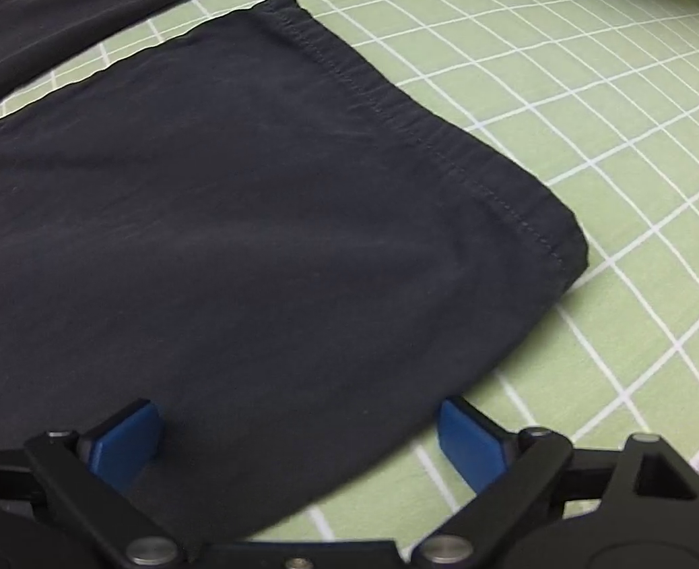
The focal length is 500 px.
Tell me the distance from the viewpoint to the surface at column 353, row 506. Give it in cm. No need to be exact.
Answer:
Maybe 15 cm.
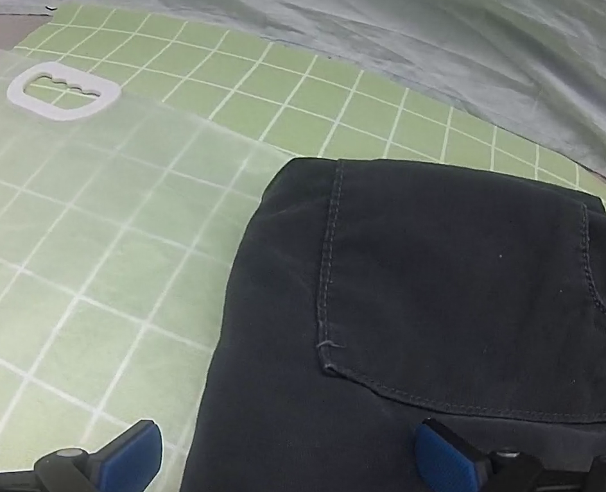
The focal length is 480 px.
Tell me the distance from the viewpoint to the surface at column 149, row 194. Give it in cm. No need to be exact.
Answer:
Maybe 26 cm.
